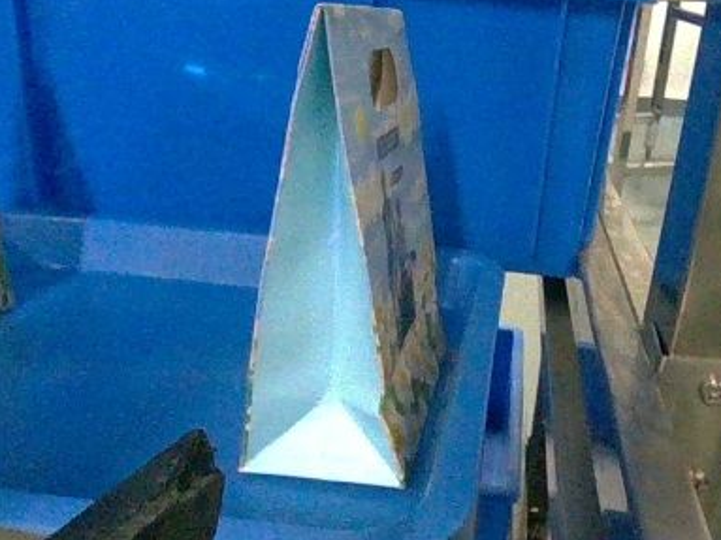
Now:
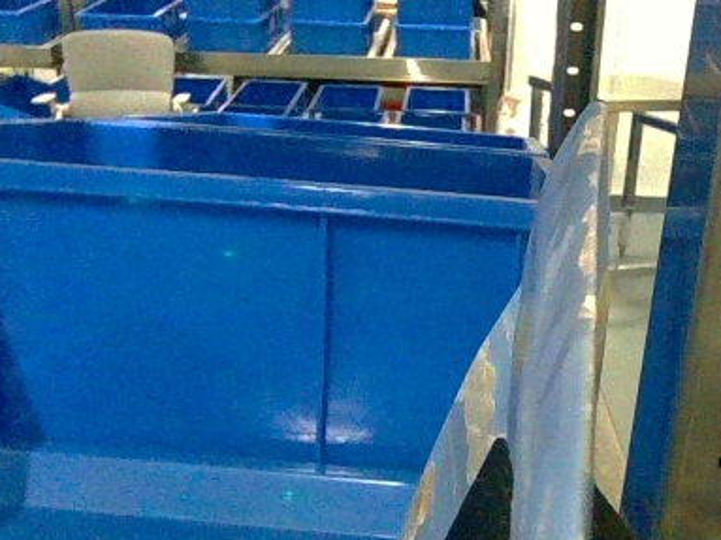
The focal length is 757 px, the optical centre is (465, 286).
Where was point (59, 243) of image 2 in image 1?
[106, 5]
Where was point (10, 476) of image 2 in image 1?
[66, 241]
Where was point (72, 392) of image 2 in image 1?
[120, 162]
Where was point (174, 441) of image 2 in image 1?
[218, 214]
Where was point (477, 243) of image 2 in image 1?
[519, 10]
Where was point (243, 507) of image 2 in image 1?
hidden
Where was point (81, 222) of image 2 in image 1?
out of view
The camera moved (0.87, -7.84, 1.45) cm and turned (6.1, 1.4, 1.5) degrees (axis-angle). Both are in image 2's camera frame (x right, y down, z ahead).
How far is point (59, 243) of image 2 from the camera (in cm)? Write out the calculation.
Match in image 1: (106, 5)
Lens distortion: small
With the camera's turn undone = (106, 5) rotated by (-6.1, -1.4, -1.5) degrees = (89, 100)
Disparity in y = 100 - 243 = -143 px
Pixels from centre = 100 - 286 = -186 px
Depth = (focal length * move down - pixels from centre * move ahead) / disparity = (757 * (-7.84) - (-186) * 1.45) / (-143) = (-5934.88 - (-269.7)) / (-143) = -5665.18 / (-143) = 39.6 cm
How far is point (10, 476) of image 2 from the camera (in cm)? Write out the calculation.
Match in image 1: (66, 241)
Lens distortion: small
With the camera's turn undone = (66, 241) rotated by (-6.1, -1.4, -1.5) degrees = (42, 332)
Disparity in y = 332 - 476 = -144 px
Pixels from centre = 332 - 286 = 46 px
Depth = (focal length * move down - pixels from centre * move ahead) / disparity = (757 * (-7.84) - 46 * 1.45) / (-144) = (-5934.88 - 66.7) / (-144) = -6001.58 / (-144) = 41.7 cm
